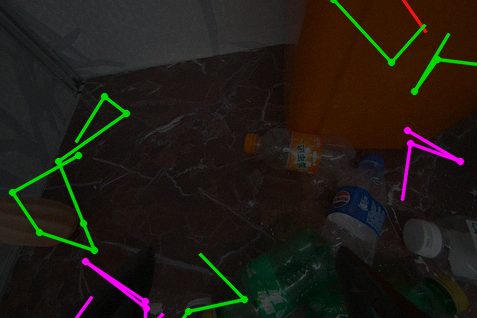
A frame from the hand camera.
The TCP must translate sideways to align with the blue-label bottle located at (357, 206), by 14.3 centimetres right.
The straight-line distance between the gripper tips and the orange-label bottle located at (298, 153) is 19.1 centimetres.
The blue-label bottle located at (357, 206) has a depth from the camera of 22.8 centimetres.
